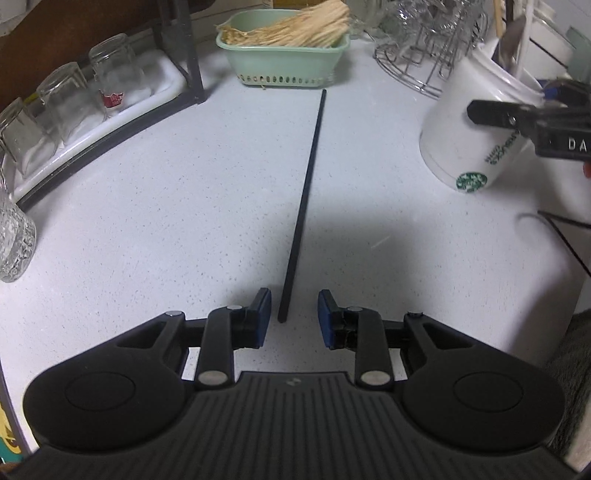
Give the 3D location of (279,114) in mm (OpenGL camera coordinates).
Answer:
(-16, 123, -270)

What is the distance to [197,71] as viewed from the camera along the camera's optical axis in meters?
0.246

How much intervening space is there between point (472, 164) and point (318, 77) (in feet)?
0.610

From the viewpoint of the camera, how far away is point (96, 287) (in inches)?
7.00

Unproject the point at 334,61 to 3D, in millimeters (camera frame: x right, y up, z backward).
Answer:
(42, 182, -251)

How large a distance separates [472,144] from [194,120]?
269 mm

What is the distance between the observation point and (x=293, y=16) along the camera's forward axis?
24.8 cm

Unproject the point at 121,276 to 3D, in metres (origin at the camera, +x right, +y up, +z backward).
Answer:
(-0.135, -0.034, -0.184)

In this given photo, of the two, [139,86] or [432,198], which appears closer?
[432,198]

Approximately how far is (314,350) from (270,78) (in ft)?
0.883

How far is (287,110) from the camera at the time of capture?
273mm

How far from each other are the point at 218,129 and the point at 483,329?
11.89 inches

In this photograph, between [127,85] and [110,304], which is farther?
[127,85]

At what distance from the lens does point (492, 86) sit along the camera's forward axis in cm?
14.0

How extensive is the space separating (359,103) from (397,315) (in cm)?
23.4

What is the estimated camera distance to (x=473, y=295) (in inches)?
7.45

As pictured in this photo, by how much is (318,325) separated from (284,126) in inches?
7.41

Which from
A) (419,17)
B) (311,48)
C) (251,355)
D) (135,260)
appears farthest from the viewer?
(419,17)

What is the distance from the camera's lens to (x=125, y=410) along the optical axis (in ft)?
0.137

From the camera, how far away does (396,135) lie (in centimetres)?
26.7

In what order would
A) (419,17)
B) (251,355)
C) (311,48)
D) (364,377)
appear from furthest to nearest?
1. (419,17)
2. (311,48)
3. (251,355)
4. (364,377)

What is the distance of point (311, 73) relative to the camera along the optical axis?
0.262 meters

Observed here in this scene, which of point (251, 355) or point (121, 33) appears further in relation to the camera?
point (121, 33)
